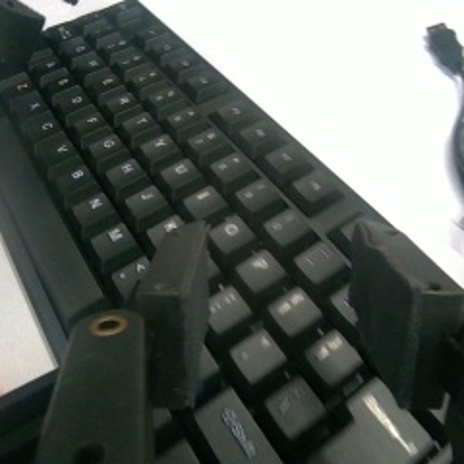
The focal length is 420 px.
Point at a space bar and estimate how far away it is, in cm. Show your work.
Location: (64, 275)
Edges: (17, 233), (57, 213)
Size in the image = √((57 − 17)² + (233 − 213)²) = 45 px
Physical size ≈ 1.7 cm
Distance from the camera = focal length × physical size ÷ size in the image = 420 × 1.7 ÷ 45 = 15.9 cm
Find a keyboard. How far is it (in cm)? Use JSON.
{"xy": [122, 145], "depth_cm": 18.8}
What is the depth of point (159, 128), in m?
0.194
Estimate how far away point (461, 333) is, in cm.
7.0
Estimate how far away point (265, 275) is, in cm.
14.8
